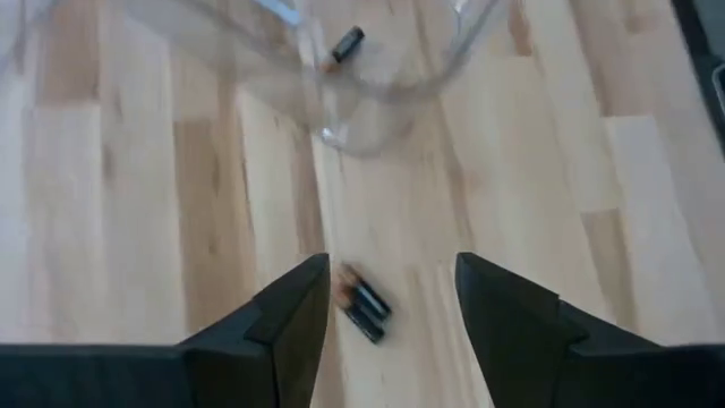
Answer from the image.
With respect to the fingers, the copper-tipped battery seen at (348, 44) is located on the left.
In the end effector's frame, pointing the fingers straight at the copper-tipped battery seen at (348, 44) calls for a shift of 0.9in to the left and 3.0in up.
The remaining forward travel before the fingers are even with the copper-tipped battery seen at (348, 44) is 7.4in.
